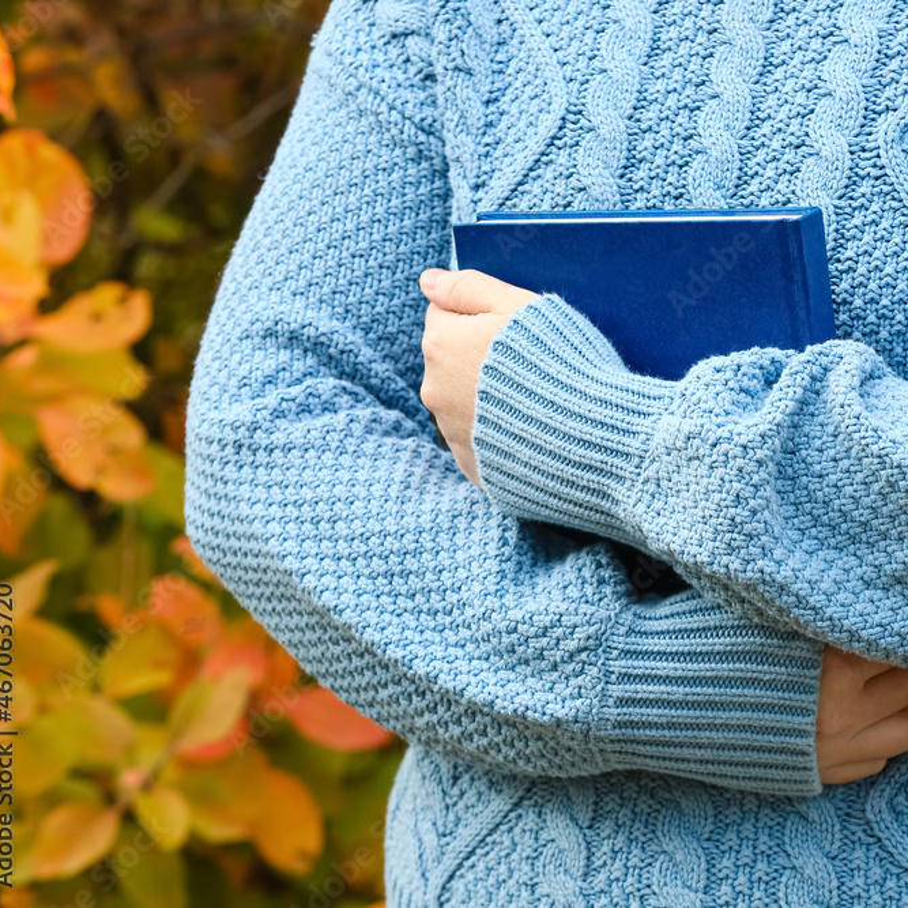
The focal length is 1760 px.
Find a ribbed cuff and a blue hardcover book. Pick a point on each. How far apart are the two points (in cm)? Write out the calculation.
Ribbed cuff: pixel (564, 419), depth ≈ 70.5 cm
Blue hardcover book: pixel (667, 277), depth ≈ 71.1 cm
Gap across the image ≈ 7.1 cm
Depth gap = 71.1 − 70.5 = 0.6 cm
Straight-line distance = √(gap across the image² + depth gap²) = √(7.1² + 0.6²) = 7.1 cm
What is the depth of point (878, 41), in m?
0.747
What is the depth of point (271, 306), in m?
0.780
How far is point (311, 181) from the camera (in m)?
0.794
